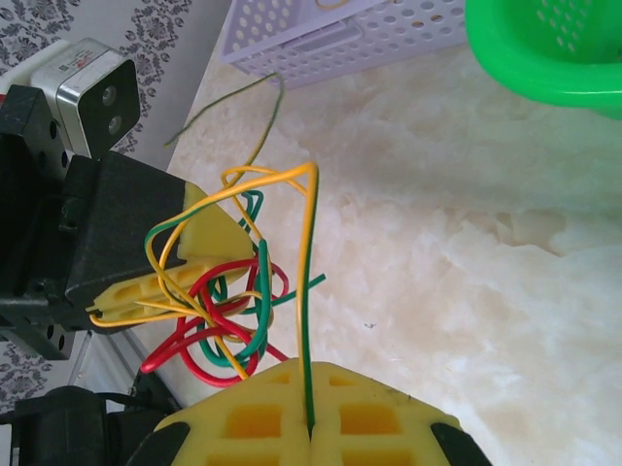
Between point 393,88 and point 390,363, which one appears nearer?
point 390,363

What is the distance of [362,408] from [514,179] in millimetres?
223

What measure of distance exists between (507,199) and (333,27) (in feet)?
0.585

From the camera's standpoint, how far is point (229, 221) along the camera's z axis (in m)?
0.162

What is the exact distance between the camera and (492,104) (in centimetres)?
26.7

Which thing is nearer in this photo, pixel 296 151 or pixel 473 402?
pixel 473 402

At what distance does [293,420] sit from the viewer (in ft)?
0.215

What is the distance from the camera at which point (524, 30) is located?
18.3 cm

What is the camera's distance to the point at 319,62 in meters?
0.354

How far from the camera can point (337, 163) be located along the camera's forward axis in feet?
1.156

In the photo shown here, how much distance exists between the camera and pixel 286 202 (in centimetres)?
38.6

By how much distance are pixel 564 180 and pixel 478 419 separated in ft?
0.498

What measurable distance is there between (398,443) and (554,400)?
19.4 cm

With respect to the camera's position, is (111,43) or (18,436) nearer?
(18,436)

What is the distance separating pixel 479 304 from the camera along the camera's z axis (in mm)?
241

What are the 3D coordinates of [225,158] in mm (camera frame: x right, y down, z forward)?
(-108, -99, 482)

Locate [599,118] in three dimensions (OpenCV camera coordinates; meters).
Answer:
(0.168, -0.069, 0.221)
